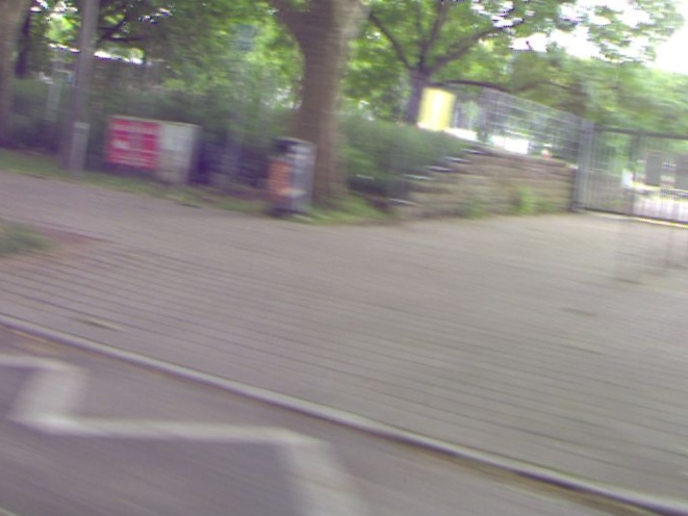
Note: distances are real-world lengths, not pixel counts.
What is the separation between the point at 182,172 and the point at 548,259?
17.8 feet

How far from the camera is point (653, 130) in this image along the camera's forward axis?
27685mm

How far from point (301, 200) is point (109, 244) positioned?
4.58m

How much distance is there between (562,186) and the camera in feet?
81.0

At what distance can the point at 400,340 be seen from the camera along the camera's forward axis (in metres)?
7.78

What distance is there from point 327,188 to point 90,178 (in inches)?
168

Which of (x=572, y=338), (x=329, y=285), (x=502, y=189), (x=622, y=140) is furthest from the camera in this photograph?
(x=622, y=140)

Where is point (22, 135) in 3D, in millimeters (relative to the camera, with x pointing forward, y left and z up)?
(20116, 6448, 2353)

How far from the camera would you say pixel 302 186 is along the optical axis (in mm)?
14238

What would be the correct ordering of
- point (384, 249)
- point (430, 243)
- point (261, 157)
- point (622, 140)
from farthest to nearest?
1. point (622, 140)
2. point (261, 157)
3. point (430, 243)
4. point (384, 249)

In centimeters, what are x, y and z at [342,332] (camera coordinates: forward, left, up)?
(787, 2, -53)

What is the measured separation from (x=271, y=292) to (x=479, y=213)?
10982 millimetres

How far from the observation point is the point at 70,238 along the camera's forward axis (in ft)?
34.0

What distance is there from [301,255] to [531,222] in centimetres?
1029

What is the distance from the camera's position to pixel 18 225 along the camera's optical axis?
982cm

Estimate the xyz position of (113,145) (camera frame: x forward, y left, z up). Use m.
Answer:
(18.09, 4.11, 1.93)

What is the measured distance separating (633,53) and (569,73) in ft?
22.1

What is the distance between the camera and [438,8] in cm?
3070

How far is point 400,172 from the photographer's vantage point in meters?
16.4

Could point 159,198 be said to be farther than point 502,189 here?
No

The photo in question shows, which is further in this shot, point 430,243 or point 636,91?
point 636,91

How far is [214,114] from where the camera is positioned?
1764 cm

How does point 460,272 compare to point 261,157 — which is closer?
point 460,272
